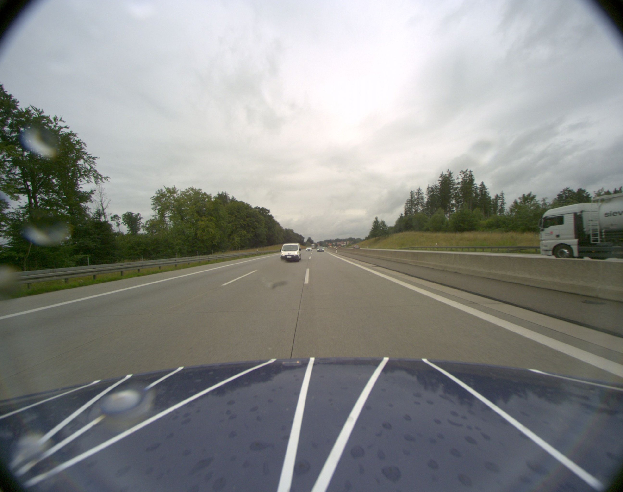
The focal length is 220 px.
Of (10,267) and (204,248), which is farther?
(204,248)

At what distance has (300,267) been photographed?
1731cm

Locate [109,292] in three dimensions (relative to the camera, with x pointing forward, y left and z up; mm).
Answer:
(9060, 8395, -1823)

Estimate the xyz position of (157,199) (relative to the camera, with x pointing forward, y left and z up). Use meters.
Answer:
(52.20, 37.02, 11.72)

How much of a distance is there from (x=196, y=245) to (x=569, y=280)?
58057 mm

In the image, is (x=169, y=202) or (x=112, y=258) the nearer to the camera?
(x=112, y=258)

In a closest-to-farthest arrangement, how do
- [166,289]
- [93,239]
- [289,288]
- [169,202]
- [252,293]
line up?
[252,293] → [289,288] → [166,289] → [93,239] → [169,202]

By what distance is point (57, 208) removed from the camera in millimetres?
27785

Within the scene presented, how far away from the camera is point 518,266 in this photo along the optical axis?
290 inches

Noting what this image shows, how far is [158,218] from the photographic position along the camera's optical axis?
55.1 m

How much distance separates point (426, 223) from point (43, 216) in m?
89.8

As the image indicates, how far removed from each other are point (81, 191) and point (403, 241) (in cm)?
7483

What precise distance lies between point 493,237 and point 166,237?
5876 cm

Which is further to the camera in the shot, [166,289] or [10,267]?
[10,267]

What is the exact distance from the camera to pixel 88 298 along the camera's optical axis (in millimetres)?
8008

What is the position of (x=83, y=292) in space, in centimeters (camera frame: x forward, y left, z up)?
(931, 978, -188)

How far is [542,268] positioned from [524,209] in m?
46.4

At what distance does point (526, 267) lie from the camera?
7076mm

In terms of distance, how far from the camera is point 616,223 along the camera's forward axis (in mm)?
11425

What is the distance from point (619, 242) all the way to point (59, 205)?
4963cm

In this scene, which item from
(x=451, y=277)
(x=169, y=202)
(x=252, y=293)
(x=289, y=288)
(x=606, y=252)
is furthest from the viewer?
(x=169, y=202)

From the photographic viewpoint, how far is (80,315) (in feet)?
19.6

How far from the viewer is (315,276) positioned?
11.9 metres
